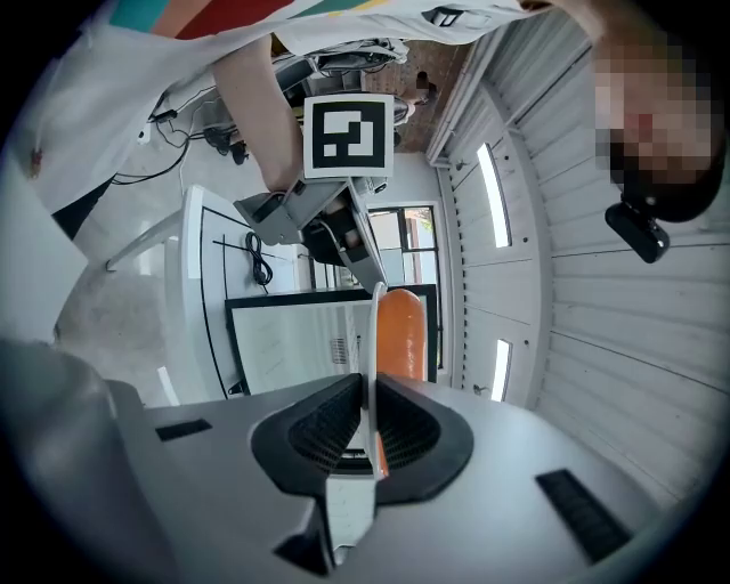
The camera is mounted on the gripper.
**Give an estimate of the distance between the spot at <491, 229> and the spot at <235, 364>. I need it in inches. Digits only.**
113.1

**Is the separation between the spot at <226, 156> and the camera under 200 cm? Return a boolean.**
True

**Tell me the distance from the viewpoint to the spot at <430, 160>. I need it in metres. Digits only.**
2.806

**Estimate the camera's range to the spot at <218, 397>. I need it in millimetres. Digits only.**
289

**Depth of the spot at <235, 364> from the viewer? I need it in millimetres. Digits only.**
359

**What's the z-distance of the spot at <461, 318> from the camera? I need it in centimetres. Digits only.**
309.3

